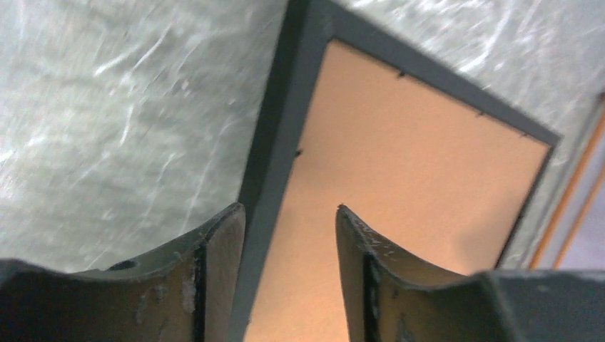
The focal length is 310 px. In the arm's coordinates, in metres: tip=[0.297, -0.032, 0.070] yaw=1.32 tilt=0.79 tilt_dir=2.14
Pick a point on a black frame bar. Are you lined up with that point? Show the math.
Black frame bar: at (318, 23)
Going straight down, the gripper lands at: (249, 181)
Offset right in the image: about 0.039 m
Offset up in the image: about 0.087 m
Image right, in the arm's axes = (cos(yaw), sin(yaw)) = (cos(1.32), sin(1.32)) = (0.248, 0.969)
Image up, in the arm's axes = (-sin(yaw), cos(yaw)) = (-0.969, 0.248)
Move = offset right * image right + offset up * image up = 0.039 * (0.248, 0.969) + 0.087 * (-0.969, 0.248) = (-0.075, 0.059) m
Target = tip + move = (0.297, -0.032) + (-0.075, 0.059) = (0.222, 0.027) m
Length of the move = sqrt((-0.075)^2 + 0.059^2) = 0.095 m
Lined up (within 0.02 m)? 0.095 >= 0.02, so no
